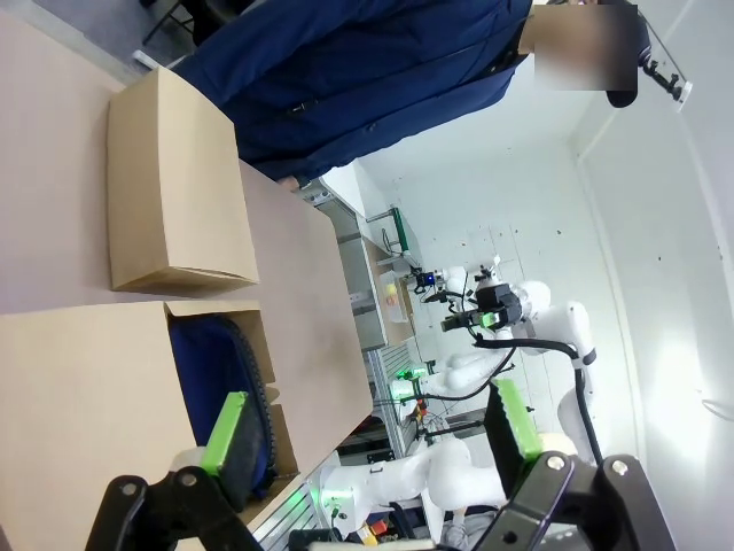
> What's the depth of the open box at pixel [80, 389] in this frame?
(A) 0.51 m (B) 0.24 m (C) 1.07 m (D) 2.25 m
(B) 0.24 m
> Can you see whether the navy pouch at pixel [219, 362] or the closed box at pixel [171, 189] is farther from the camera?
(A) the closed box (B) the navy pouch
(B) the navy pouch
> Tell me how far into the scene the point at [660, 31] sits, measured from the camera.
(A) 1.80 m (B) 3.82 m
(A) 1.80 m
> How far into the scene is the point at [560, 216], counting from the camera?
(A) 2.19 m (B) 3.50 m (C) 5.60 m (D) 8.94 m
(B) 3.50 m
> is the point at [607, 348] further away than 2 m from cam
(A) Yes (B) No
(A) Yes
